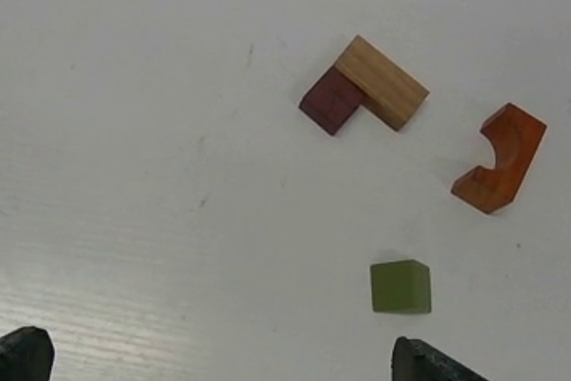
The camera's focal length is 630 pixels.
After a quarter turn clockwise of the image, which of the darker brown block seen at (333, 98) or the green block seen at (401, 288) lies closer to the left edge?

the green block

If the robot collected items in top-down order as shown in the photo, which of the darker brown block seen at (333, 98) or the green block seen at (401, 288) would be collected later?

the green block

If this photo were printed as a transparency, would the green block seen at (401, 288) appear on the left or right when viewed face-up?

right

